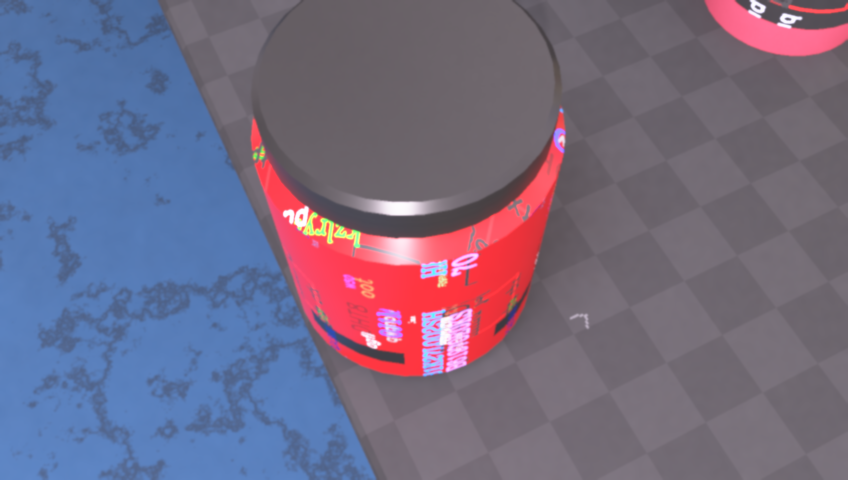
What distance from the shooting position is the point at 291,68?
20.0cm

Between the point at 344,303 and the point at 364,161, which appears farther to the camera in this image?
the point at 344,303

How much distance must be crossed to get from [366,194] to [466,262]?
1.32 inches

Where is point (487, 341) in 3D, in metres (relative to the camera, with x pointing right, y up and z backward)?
(0.020, -0.032, -0.262)

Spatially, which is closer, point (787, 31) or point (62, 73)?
point (787, 31)

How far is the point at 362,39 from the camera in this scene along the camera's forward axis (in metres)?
0.204

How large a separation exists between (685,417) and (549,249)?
0.072 metres

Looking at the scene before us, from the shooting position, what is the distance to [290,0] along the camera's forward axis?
35.2 cm

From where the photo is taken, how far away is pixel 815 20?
0.318 metres

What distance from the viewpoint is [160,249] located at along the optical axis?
1.117 meters

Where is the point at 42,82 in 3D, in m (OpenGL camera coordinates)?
(-0.566, 0.234, -1.248)

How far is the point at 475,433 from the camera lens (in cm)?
26.6

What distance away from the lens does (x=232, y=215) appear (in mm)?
1140

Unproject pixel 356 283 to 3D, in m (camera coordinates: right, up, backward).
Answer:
(-0.017, -0.011, -0.212)

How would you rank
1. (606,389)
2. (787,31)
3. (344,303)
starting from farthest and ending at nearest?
(787,31) → (606,389) → (344,303)

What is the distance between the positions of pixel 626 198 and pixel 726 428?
0.087 m

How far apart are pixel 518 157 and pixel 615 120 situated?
0.481ft

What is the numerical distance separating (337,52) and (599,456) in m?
0.148

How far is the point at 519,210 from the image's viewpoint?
0.202 m

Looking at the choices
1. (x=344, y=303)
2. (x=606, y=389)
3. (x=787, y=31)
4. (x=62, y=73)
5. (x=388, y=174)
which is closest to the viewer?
(x=388, y=174)

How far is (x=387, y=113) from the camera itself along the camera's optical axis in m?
0.193

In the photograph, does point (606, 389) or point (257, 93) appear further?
point (606, 389)

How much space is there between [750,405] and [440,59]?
6.11 inches
